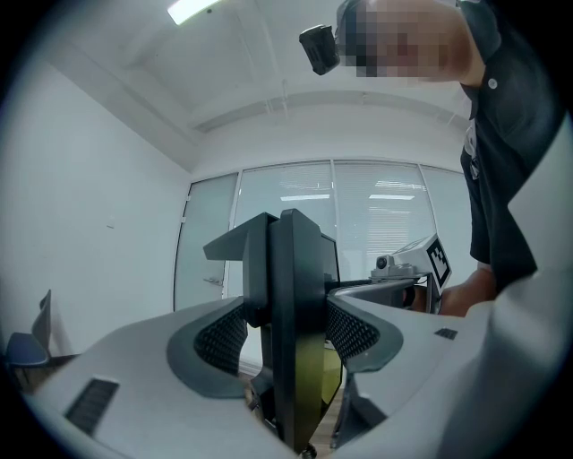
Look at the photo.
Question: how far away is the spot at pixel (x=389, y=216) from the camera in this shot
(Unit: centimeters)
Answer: around 113.1 centimeters

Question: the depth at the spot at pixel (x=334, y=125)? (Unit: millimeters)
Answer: around 1541 millimeters

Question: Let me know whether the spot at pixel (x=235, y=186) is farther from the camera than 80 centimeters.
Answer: yes

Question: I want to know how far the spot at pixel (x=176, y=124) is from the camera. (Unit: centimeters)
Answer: around 155.4 centimeters

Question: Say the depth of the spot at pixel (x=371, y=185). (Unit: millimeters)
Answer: around 1250 millimeters

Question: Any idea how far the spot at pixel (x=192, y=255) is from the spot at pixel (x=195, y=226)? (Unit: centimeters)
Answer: around 38.9 centimeters

